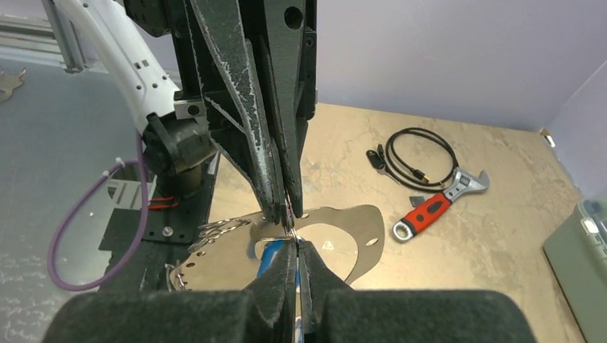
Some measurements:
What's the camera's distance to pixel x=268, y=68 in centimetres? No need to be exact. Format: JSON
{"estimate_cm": 14}
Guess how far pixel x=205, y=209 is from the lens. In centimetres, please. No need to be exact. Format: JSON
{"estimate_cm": 52}
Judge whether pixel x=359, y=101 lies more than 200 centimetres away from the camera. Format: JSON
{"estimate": false}
